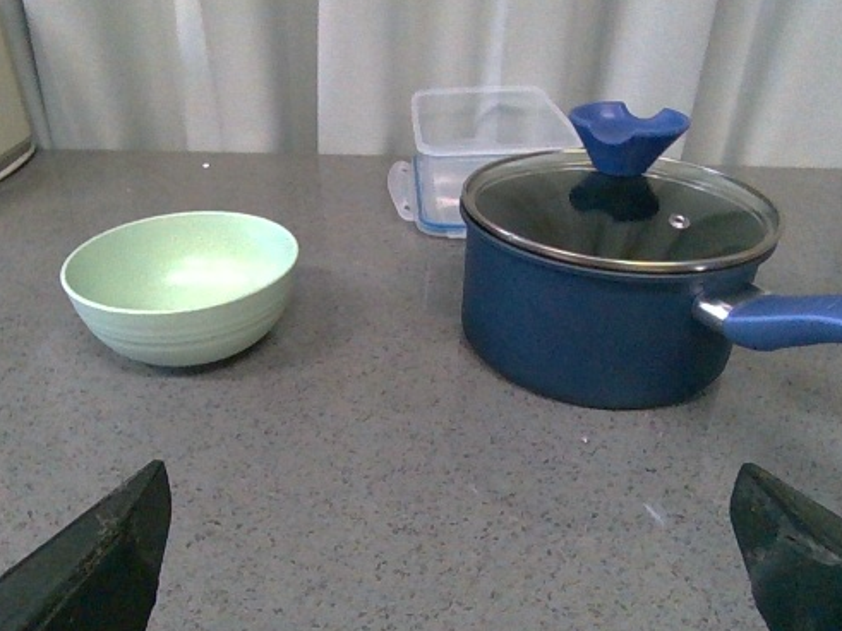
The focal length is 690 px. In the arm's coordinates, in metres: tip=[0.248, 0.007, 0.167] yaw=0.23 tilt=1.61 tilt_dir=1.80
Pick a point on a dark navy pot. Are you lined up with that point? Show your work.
Dark navy pot: at (619, 275)
Where the gripper would land if it went straight down: below the image
Gap right in the image: about 0.096 m
Gap up in the image: about 0.201 m
Image right, in the arm's axes = (cos(yaw), sin(yaw)) = (cos(0.23), sin(0.23)) = (0.974, 0.228)
Image up, in the arm's axes = (-sin(yaw), cos(yaw)) = (-0.228, 0.974)
Move = gap right * image right + gap up * image up = 0.096 * (0.974, 0.228) + 0.201 * (-0.228, 0.974) = (0.048, 0.218) m
New position = tip + move = (0.248, 0.007) + (0.048, 0.218) = (0.296, 0.225) m
Distance to move = sqrt(0.048^2 + 0.218^2) = 0.223 m
Lined up (within 0.02 m)? 0.223 >= 0.02, so no
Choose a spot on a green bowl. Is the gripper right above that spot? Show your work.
Green bowl: at (179, 287)
Where the gripper would land if it went straight down: below the image
Gap right in the image: about -0.144 m
Gap up in the image: about 0.327 m
Image right, in the arm's axes = (cos(yaw), sin(yaw)) = (cos(0.23), sin(0.23)) = (0.974, 0.228)
Image up, in the arm's axes = (-sin(yaw), cos(yaw)) = (-0.228, 0.974)
Move = gap right * image right + gap up * image up = -0.144 * (0.974, 0.228) + 0.327 * (-0.228, 0.974) = (-0.215, 0.286) m
New position = tip + move = (0.248, 0.007) + (-0.215, 0.286) = (0.033, 0.293) m
Distance to move = sqrt((-0.215)^2 + 0.286^2) = 0.358 m
Lined up (within 0.02 m)? 0.358 >= 0.02, so no
